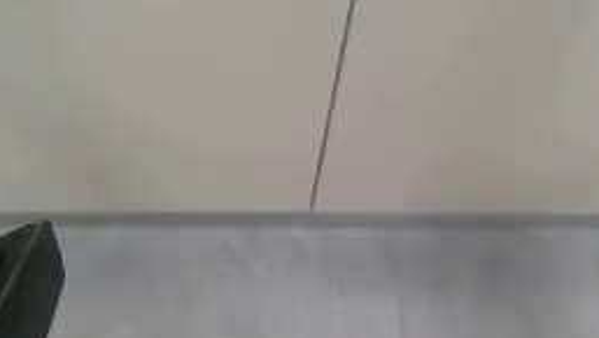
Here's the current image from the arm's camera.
What distance separates the spot at x=416, y=22 from the camera? Approximately 0.659 metres
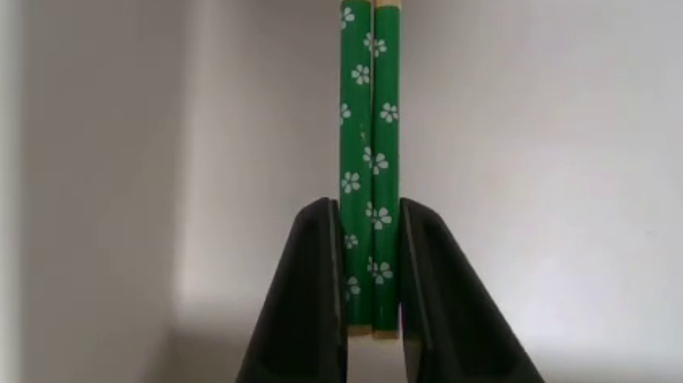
What distance separates the spot at x=552, y=154 from the camera? Approximately 0.269 metres
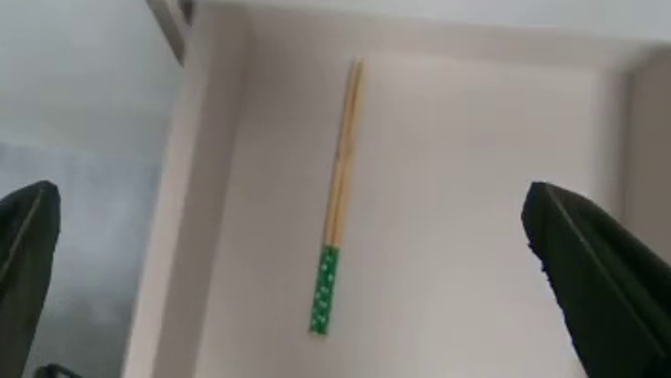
What distance separates the open white drawer at x=481, y=308 from the camera? Approximately 0.515 metres
